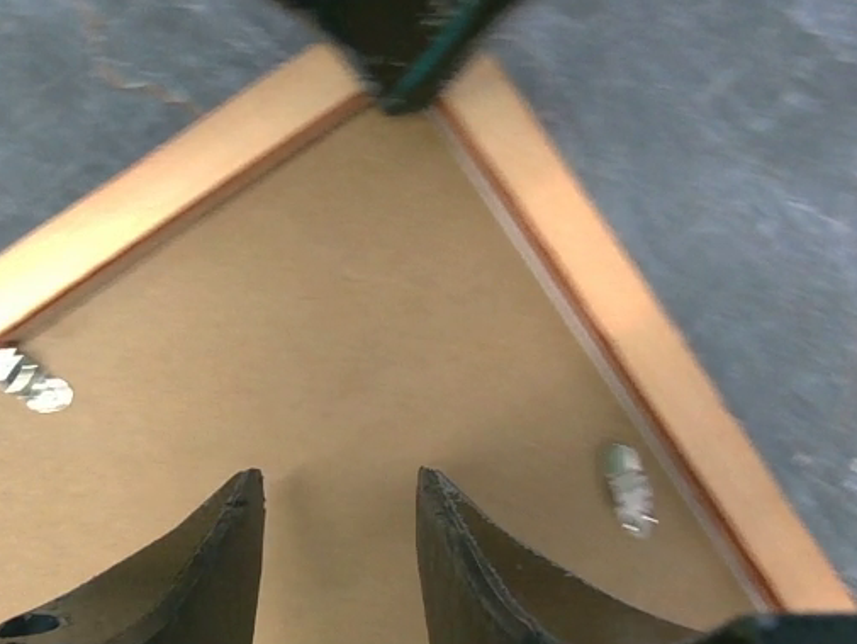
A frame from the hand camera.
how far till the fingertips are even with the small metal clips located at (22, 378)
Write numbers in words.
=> Three centimetres.
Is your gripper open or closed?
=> It is open.
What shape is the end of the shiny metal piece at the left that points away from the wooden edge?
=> That end is rounded.
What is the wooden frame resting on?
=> The wooden frame is resting on a grey, mottled surface.
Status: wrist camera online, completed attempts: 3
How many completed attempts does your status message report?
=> The status message reports 3 completed attempts.
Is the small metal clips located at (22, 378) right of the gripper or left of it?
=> Left.
